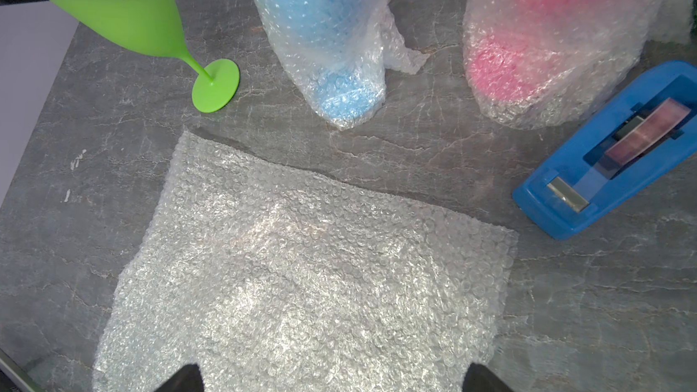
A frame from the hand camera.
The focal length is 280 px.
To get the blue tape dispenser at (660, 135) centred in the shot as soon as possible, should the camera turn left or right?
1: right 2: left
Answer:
1: right
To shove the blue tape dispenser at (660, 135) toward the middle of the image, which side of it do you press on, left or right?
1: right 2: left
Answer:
1: right
